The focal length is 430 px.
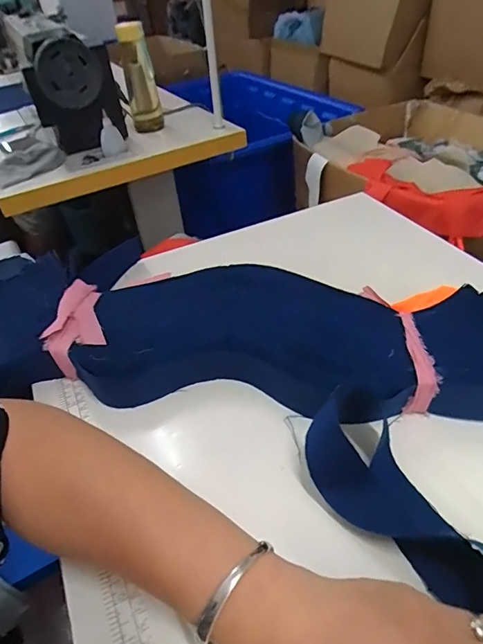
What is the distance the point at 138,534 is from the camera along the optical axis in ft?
0.795

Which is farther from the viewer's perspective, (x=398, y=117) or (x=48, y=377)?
(x=398, y=117)

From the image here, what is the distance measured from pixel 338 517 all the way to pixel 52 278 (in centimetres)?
38.7

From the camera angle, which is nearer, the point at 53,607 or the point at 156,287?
the point at 156,287

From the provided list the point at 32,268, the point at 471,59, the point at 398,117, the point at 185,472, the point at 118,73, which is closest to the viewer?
the point at 185,472

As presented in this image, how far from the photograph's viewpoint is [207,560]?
24.0cm

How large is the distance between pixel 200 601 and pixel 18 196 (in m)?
0.812

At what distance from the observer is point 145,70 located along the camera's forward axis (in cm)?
91.0

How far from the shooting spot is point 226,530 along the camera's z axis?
0.260m

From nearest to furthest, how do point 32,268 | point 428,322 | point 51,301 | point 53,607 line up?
point 428,322 < point 51,301 < point 32,268 < point 53,607

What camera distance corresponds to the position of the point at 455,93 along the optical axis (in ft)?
6.581

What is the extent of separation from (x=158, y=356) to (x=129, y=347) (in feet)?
0.099

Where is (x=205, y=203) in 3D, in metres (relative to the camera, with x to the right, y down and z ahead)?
(-0.111, -0.361, 1.326)

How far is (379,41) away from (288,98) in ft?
2.452

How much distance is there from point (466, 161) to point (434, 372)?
0.847m

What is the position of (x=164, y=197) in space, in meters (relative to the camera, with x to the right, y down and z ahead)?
(-0.196, -0.318, 1.104)

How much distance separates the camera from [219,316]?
1.415 ft

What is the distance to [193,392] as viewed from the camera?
0.415 m

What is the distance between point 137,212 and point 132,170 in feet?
0.765

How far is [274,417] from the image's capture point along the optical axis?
1.257ft

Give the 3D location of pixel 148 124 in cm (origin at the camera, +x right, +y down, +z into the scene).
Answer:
(-22.0, -46.8, 102.7)

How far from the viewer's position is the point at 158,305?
1.478ft

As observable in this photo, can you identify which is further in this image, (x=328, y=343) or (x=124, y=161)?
(x=124, y=161)
